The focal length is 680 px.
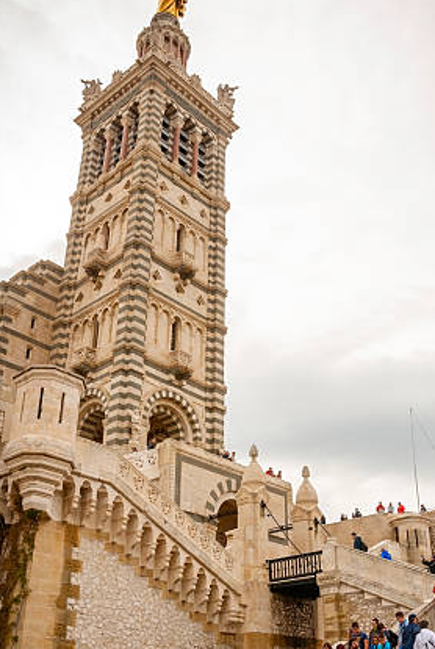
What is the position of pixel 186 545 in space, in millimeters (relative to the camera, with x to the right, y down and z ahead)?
(-823, 5954, 18064)

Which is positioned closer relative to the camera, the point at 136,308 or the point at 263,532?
the point at 263,532

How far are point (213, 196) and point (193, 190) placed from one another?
4.22ft

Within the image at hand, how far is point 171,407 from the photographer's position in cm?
2907

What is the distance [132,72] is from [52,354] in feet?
53.7

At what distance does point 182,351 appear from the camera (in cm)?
3035

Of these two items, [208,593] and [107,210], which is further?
[107,210]

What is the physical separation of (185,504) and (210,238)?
51.4 feet

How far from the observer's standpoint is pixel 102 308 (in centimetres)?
3101

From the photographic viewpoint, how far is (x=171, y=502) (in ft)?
59.9

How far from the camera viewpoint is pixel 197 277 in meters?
33.3

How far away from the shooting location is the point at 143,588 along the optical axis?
56.2 feet

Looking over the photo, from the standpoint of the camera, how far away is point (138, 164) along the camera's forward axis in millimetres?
33276

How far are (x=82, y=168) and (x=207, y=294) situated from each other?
11.2 metres

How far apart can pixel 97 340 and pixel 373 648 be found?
70.4 ft

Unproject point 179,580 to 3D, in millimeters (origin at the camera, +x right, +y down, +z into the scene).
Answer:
(-1025, 6854, 17846)

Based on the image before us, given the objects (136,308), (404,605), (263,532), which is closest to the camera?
(404,605)

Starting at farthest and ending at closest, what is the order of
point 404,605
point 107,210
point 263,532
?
point 107,210
point 263,532
point 404,605

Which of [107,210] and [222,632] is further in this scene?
[107,210]

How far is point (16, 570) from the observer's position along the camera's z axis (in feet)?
50.3

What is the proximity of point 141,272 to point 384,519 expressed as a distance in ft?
52.6

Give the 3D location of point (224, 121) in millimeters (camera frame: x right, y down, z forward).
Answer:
(433, -11736, 39696)

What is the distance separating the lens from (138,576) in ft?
56.3
